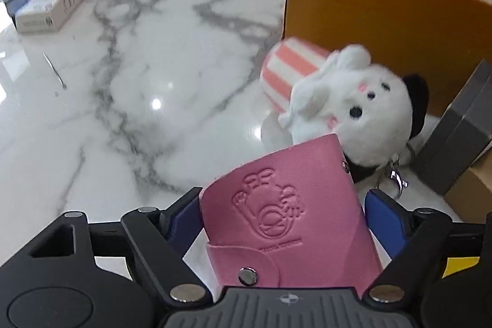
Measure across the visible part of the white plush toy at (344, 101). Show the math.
Actual size ≈ 10.9 cm
Endpoints: (267, 55), (407, 140)
Size in the image = √((407 − 267)² + (140 − 55)²) = 164 px
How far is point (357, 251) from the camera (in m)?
0.127
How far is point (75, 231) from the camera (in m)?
0.077
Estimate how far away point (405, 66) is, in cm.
25.3
